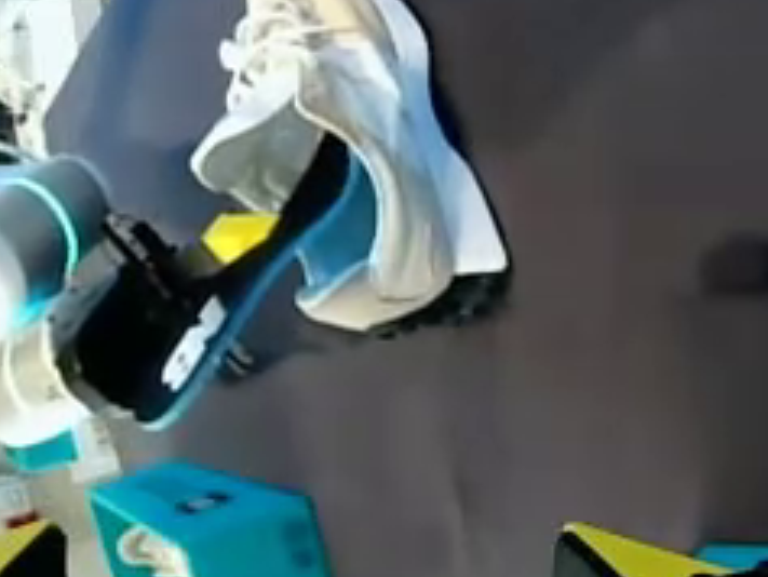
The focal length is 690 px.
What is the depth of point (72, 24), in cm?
273.1
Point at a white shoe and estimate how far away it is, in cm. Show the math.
Pixel: (328, 53)
Endpoints: (205, 184), (429, 99)
Apparent span = sqrt((429 - 205)**2 + (184 - 99)**2) = 240 px
True span ~ 14.9 cm
Depth = focal length * true span / apparent span = 690 * 14.9 / 240 = 42.8 cm
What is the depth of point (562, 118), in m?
0.352
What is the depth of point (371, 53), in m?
0.396
